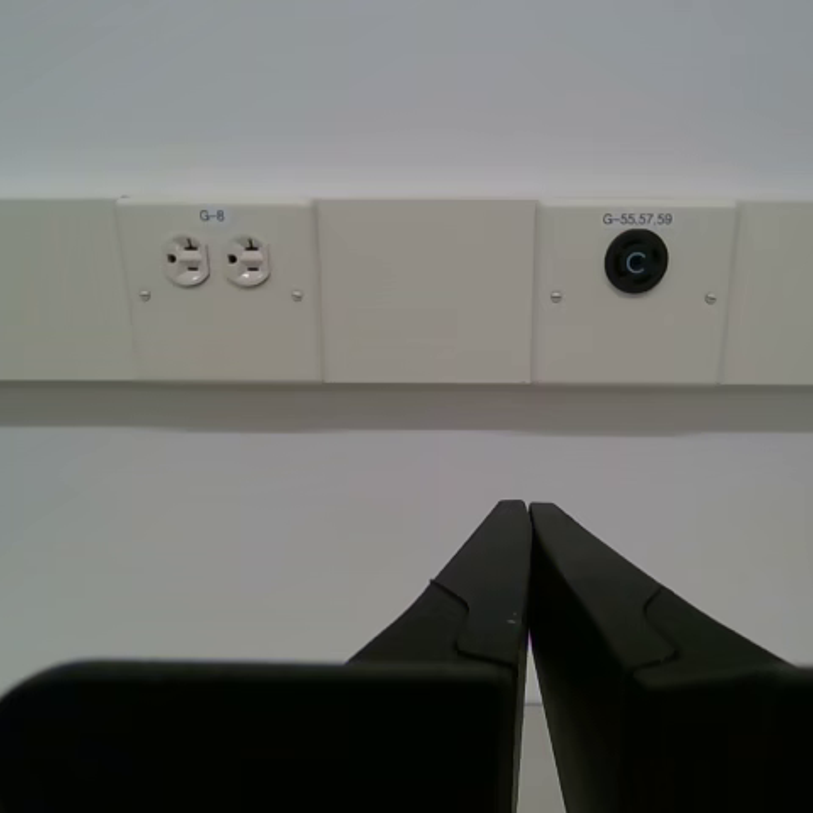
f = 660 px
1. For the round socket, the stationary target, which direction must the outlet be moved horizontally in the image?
right
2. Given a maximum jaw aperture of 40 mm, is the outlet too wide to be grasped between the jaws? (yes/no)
No.
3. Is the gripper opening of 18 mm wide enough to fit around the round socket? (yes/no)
No.
